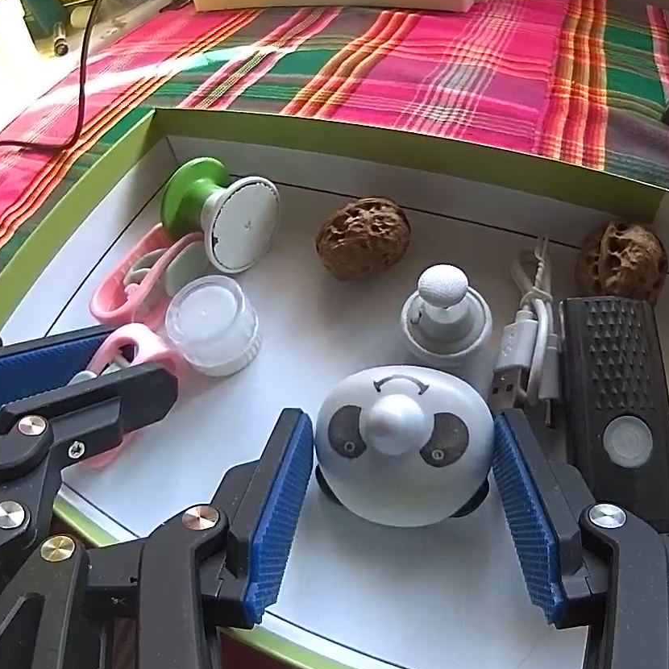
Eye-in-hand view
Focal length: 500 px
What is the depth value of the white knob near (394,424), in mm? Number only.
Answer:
106
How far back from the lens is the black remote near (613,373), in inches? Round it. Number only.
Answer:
5
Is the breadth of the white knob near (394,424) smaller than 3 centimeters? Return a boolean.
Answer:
True
